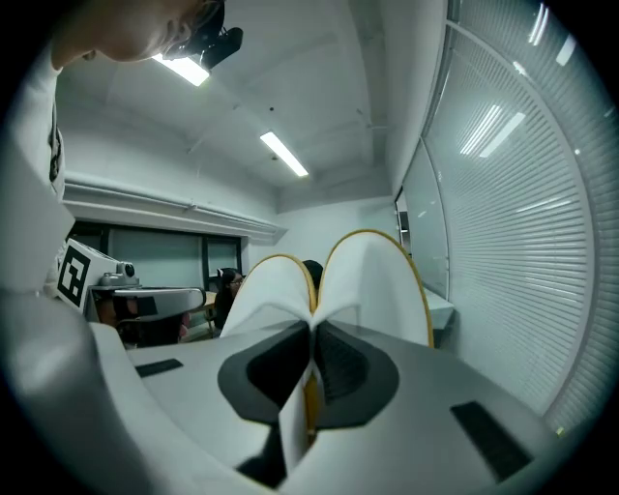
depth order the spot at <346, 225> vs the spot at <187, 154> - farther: the spot at <346, 225>
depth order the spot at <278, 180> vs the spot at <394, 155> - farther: the spot at <278, 180>
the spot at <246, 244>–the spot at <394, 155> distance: 3.4 m
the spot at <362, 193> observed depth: 3.1 m
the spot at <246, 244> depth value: 3.1 m
